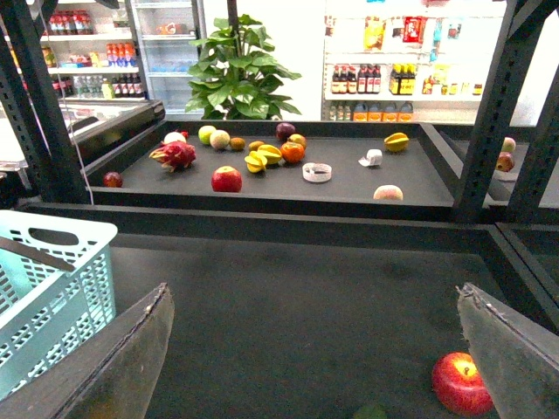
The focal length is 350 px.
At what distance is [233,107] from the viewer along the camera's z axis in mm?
2201

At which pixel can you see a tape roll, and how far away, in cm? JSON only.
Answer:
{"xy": [316, 171], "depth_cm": 116.6}

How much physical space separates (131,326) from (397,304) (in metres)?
0.665

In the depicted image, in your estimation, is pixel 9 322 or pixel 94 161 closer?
pixel 9 322

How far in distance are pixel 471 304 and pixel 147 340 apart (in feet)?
0.274

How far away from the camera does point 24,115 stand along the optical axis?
2.664 feet

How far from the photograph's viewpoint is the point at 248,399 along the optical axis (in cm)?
51.4

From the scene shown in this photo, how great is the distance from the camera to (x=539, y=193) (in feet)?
2.485

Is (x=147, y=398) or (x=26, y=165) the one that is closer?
(x=147, y=398)

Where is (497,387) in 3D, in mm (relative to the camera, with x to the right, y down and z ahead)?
(53, 42, 83)

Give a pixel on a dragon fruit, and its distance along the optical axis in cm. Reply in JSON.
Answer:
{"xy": [175, 156], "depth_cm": 119.7}

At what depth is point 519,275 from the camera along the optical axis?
0.640 meters

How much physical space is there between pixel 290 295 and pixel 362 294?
0.474ft

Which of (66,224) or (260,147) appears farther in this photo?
(260,147)

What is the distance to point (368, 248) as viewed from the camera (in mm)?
822

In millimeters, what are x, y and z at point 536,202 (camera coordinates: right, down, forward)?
(573, -26, 769)

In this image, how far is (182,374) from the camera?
55.1 cm

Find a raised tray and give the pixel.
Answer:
[288, 203]

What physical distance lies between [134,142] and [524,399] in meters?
1.409

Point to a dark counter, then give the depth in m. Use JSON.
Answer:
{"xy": [297, 305], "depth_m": 0.671}

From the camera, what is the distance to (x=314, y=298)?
0.686 m

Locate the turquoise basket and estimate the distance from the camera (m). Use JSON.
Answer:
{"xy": [55, 289], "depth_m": 0.448}

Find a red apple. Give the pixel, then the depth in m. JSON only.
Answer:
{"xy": [460, 382], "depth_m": 0.466}
